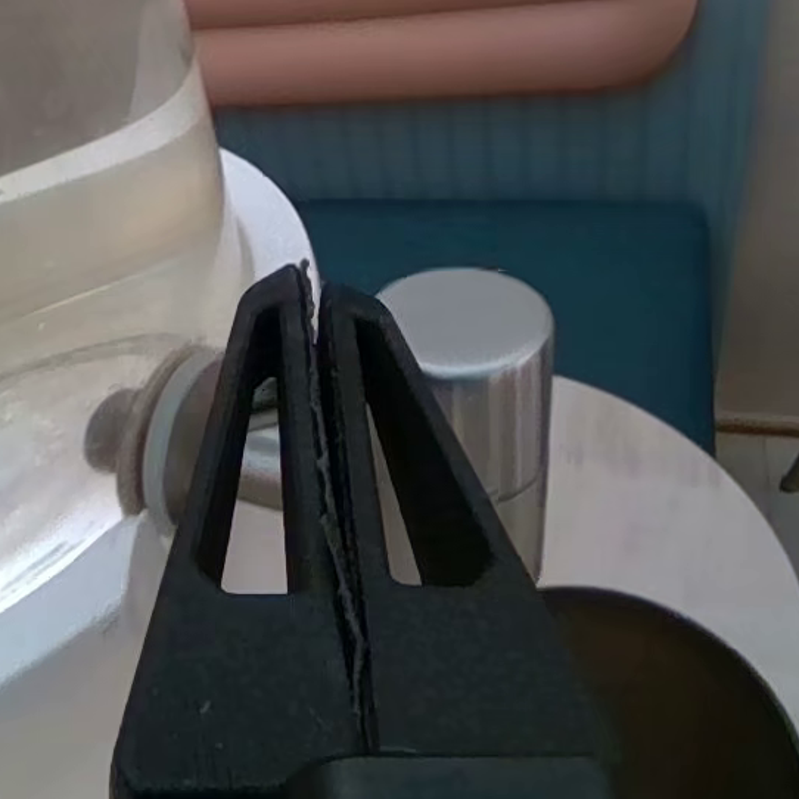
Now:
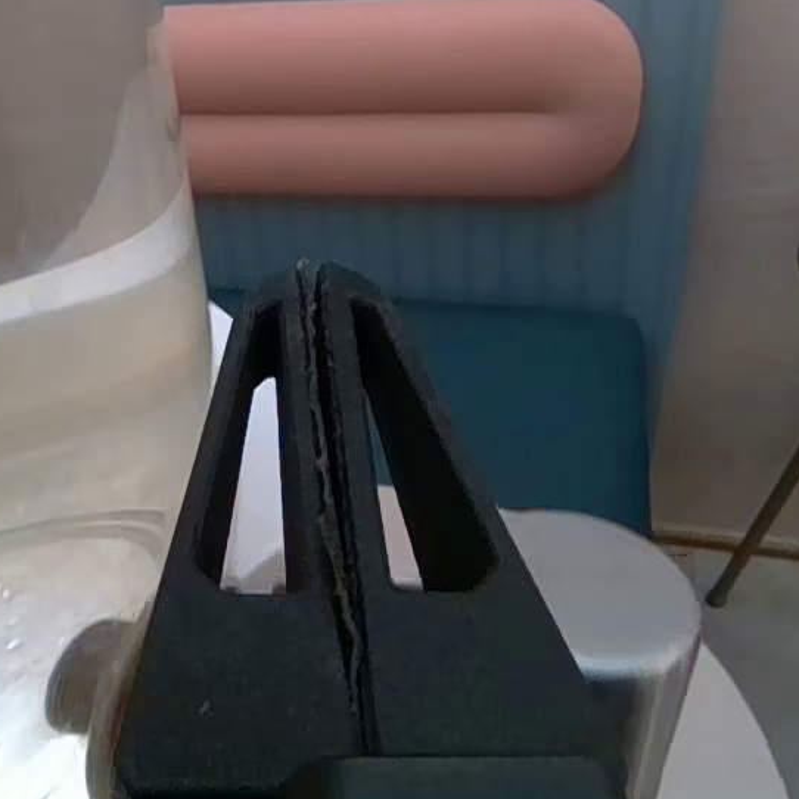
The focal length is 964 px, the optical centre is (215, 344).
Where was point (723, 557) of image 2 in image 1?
[795, 444]
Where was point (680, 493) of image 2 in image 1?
[748, 383]
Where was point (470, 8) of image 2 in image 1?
out of view
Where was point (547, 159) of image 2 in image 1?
[603, 48]
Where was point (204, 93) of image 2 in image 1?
[244, 6]
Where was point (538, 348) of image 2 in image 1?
[600, 241]
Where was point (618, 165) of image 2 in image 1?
[677, 50]
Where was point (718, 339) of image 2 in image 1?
[786, 223]
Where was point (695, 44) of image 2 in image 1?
out of view
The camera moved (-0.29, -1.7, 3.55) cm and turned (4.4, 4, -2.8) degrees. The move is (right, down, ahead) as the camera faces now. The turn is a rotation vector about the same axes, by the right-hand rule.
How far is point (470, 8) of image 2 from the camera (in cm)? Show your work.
In image 1: out of view, so can't triangulate
Depth by eye ≈ 92.7 cm
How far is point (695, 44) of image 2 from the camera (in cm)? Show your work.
In image 1: out of view, so can't triangulate
Depth by eye ≈ 89.4 cm
